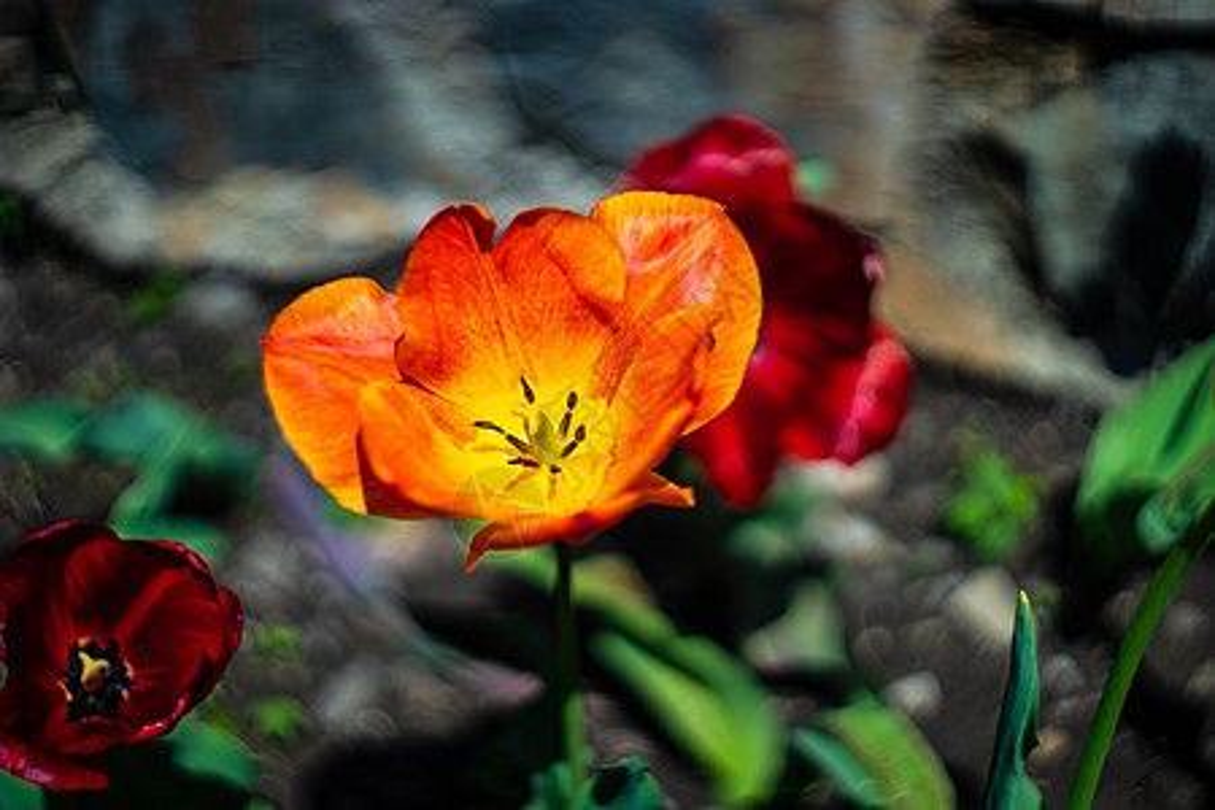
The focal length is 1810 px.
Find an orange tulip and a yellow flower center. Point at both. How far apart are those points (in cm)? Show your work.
Orange tulip: at (519, 365), depth ≈ 34.2 cm
Yellow flower center: at (544, 452), depth ≈ 33.9 cm
Difference in the image plane ≈ 1.7 cm
Depth difference = 34.2 - 33.9 = 0.3 cm
Straight-line distance = √(difference in the image plane² + depth difference²) = √(1.7² + 0.3²) = 1.7 cm
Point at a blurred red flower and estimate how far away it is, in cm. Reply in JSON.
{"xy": [800, 319], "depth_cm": 41.1}
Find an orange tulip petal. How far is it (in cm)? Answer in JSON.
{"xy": [689, 276], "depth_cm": 32.0}
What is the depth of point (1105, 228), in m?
0.60
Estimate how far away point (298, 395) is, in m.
0.32
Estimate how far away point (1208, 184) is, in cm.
57.5
